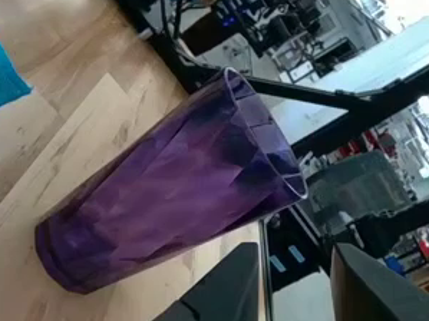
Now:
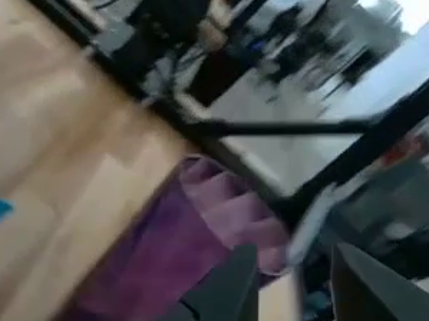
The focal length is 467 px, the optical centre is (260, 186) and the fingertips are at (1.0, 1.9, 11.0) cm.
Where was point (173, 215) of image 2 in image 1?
[197, 130]
